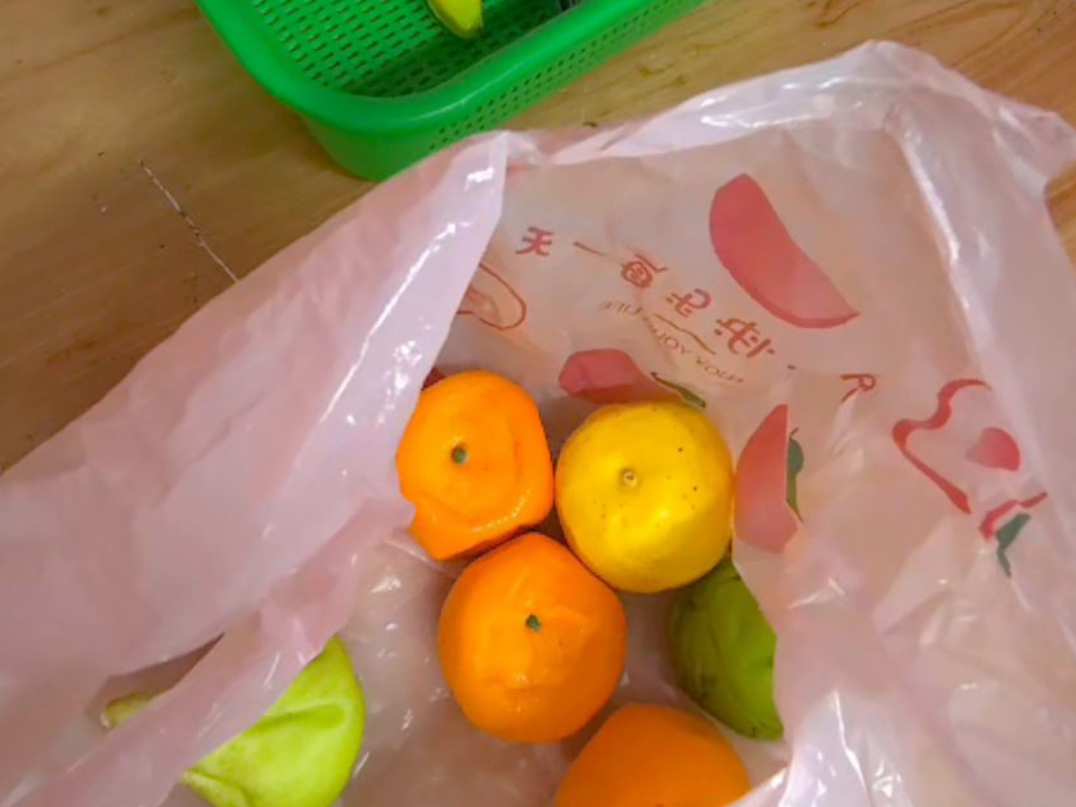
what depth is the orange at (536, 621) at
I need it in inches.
The depth of the orange at (536, 621) is 13.1 inches.

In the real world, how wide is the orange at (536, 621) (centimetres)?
The physical width of the orange at (536, 621) comes out to 7.2 centimetres.

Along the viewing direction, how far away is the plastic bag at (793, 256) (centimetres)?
The estimated depth of the plastic bag at (793, 256) from the camera is 24.9 centimetres.

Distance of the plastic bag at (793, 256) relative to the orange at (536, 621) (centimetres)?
A string stretched from the orange at (536, 621) to the plastic bag at (793, 256) would measure 16.3 centimetres.

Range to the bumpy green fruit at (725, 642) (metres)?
The bumpy green fruit at (725, 642) appears at a camera distance of 0.336 metres.

